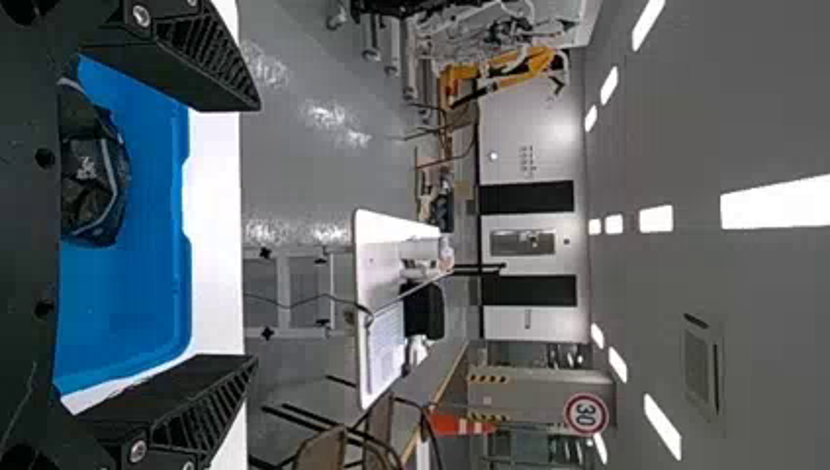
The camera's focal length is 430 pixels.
Suppose a toss meant for the orange cone hit the round red-rimmed sign instead. Did it go wide to the left or right of the target, as seen by the camera?
Right.

For a person standing opposite the camera and facing it, which side of the round red-rimmed sign is the orange cone on from their point of view, right or left?
Right.

